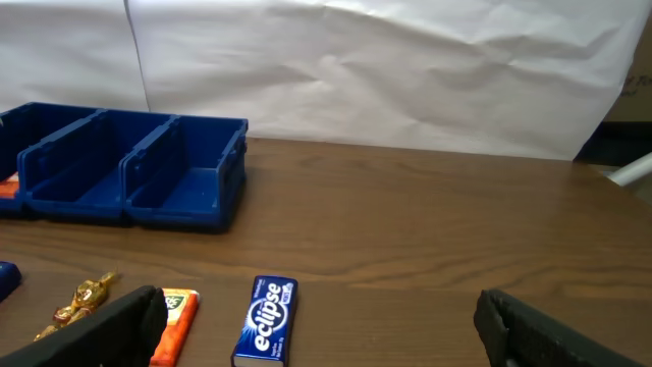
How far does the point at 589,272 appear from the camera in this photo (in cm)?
36.7

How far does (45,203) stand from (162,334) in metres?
0.360

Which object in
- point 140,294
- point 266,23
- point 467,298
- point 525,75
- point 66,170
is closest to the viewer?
point 140,294

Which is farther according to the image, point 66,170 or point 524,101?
point 524,101

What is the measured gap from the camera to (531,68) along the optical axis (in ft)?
1.794

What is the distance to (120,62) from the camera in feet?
1.822

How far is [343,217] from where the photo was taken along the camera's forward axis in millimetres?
416

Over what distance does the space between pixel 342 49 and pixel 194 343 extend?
0.461m

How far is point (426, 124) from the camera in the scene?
0.601 m

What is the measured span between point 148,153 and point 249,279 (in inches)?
7.07

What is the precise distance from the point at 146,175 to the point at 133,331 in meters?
0.331

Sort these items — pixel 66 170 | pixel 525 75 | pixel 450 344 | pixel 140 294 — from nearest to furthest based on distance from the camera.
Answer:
1. pixel 140 294
2. pixel 450 344
3. pixel 66 170
4. pixel 525 75

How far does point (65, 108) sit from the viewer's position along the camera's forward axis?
452 millimetres

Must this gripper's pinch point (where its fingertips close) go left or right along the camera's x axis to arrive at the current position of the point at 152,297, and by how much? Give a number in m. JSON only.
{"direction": "left", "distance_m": 0.043}

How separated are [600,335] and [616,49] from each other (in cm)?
48.2

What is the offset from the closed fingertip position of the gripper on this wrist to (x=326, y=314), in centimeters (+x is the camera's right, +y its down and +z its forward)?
(0.2, 8.1, 19.2)

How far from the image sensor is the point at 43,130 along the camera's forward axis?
0.461 metres

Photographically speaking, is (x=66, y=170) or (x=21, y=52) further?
(x=21, y=52)

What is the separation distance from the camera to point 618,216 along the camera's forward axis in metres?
0.476

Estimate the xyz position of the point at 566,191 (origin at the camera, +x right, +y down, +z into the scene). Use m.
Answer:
(0.389, 0.007, 0.531)

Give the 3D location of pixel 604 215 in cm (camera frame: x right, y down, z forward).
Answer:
(40.3, 4.1, 47.6)

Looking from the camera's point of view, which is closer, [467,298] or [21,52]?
[467,298]

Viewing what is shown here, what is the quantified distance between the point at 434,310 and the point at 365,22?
1.397ft

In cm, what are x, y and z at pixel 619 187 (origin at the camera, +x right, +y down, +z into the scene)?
(49.9, 0.1, 55.8)

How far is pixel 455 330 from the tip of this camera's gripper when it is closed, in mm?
238

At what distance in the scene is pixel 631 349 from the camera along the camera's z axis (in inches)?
11.24

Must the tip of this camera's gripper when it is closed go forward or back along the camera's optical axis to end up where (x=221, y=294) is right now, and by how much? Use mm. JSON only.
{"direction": "forward", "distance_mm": 201}
